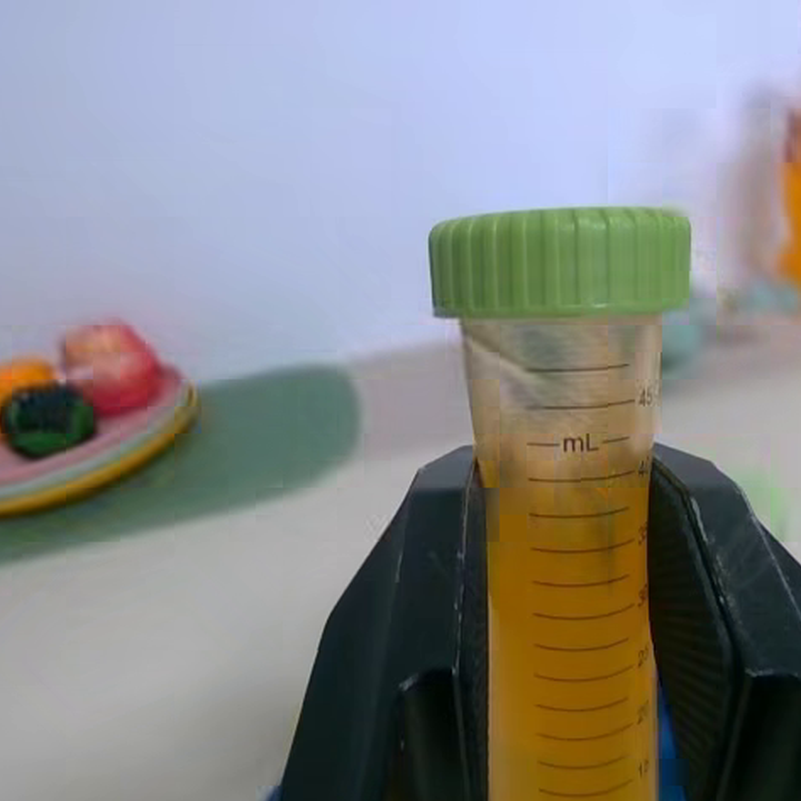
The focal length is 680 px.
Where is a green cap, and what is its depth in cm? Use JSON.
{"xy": [542, 263], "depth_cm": 7.8}
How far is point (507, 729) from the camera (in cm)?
9.9
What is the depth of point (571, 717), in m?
0.096
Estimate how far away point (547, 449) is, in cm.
8.6
